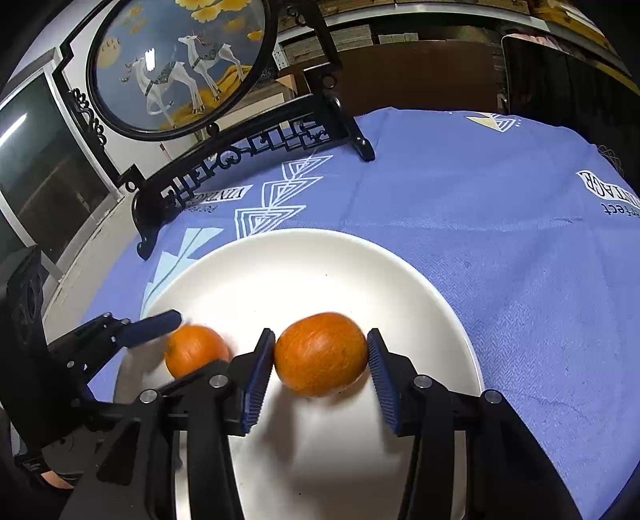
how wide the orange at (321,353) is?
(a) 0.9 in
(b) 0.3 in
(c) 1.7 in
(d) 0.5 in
(c)

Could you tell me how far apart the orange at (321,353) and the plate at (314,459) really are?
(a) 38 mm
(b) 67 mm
(b)

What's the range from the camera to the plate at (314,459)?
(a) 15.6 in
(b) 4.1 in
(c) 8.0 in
(b)

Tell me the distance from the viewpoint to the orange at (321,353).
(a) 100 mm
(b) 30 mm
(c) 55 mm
(a)

